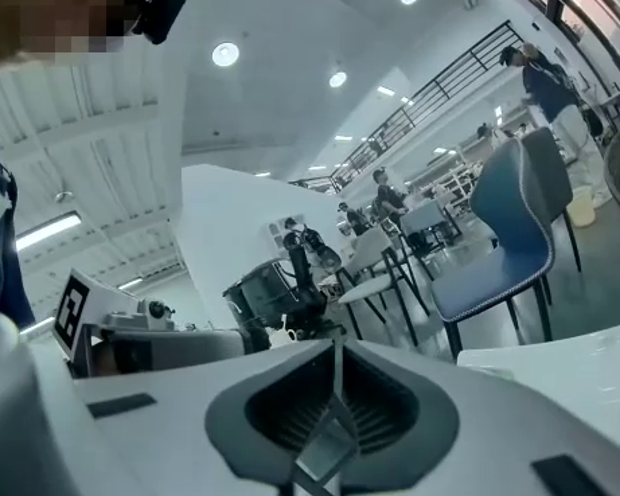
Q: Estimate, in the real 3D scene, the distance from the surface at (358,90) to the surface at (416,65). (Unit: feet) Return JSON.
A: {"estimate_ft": 5.8}
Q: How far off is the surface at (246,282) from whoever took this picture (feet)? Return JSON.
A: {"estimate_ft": 8.4}
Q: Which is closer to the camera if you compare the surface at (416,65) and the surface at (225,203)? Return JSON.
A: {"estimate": "surface at (225,203)"}
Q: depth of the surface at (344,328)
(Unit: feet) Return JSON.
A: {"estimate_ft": 6.3}
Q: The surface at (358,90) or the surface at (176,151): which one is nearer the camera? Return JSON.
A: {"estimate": "surface at (176,151)"}
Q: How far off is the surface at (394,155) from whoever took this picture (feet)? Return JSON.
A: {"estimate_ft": 17.0}
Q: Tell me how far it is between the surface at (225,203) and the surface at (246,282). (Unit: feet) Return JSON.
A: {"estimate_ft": 4.9}
